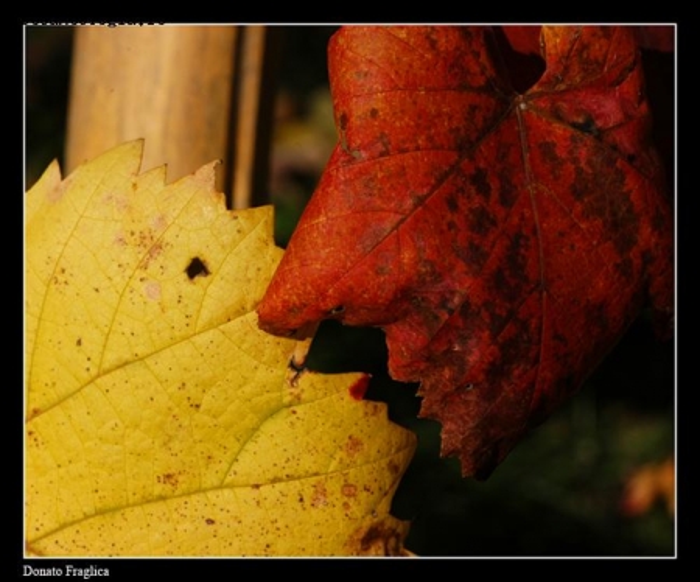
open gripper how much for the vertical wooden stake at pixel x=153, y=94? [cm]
I'd put it at 4.1cm.
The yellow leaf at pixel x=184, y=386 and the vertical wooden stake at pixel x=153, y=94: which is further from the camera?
Farther: the vertical wooden stake
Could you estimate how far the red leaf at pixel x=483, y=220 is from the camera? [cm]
It's about 30.5cm away.
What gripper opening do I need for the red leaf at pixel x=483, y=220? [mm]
Maybe 92mm.
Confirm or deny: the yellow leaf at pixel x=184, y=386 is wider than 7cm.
Yes.
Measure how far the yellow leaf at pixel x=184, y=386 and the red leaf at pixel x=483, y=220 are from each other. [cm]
It comes to 7.1cm.
